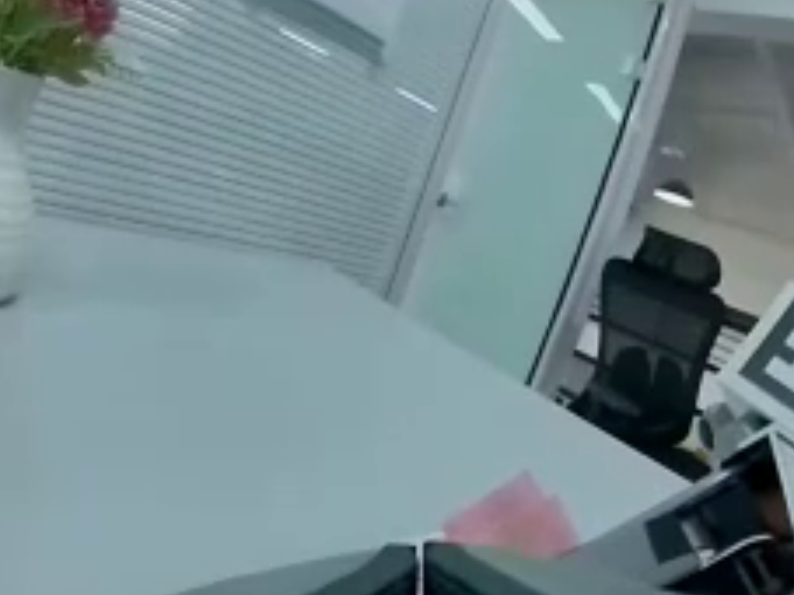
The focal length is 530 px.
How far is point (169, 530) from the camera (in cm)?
24.6
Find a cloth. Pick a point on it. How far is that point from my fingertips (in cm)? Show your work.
Where the fingertips would meet: at (471, 529), depth ≈ 11.0 cm
Cloth: at (512, 519), depth ≈ 24.8 cm
Forward = object depth - fingertip depth = 24.8 - 11.0 = 13.8 cm
Right of the fingertips ≈ 3.0 cm
Down from the fingertips ≈ 6.2 cm
Distance = √(forward² + right² + down²) = √(13.8² + 3.0² + 6.2²) = 15.4 cm
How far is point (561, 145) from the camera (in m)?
1.863
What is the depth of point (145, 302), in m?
0.558
